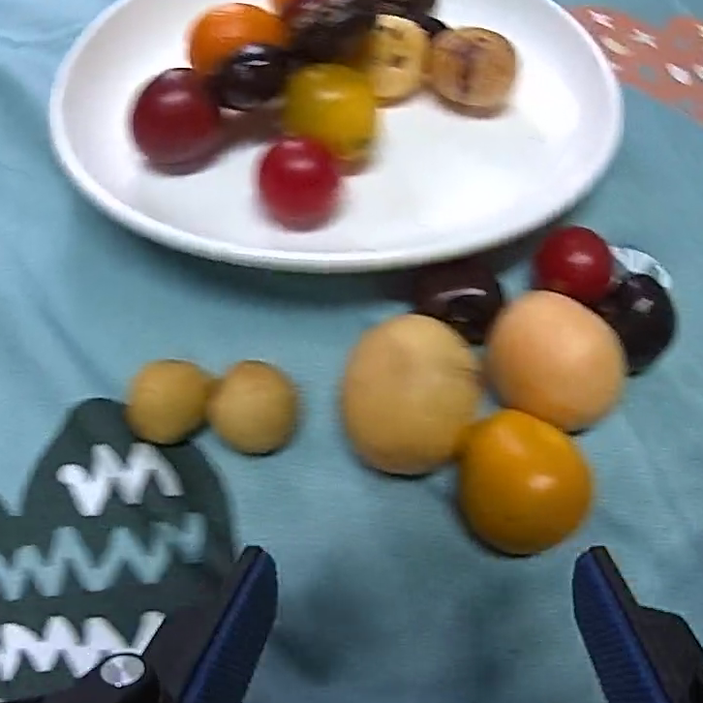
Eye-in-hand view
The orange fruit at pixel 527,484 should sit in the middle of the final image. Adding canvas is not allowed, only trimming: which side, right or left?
Left
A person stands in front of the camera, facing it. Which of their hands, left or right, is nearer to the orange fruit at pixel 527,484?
Left
